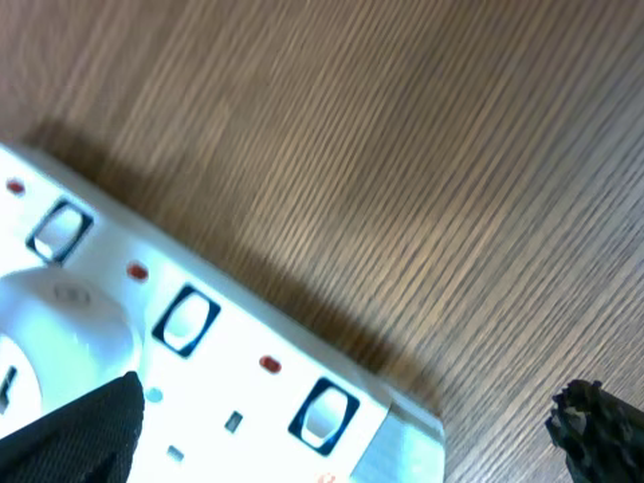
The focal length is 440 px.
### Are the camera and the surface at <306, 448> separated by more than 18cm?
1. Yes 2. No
2

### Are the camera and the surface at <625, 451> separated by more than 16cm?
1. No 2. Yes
1

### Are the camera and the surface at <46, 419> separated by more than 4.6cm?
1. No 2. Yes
2

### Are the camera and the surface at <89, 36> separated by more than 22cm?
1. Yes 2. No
2

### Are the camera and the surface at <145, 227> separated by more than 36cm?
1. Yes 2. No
2

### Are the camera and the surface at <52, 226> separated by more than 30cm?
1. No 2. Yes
1

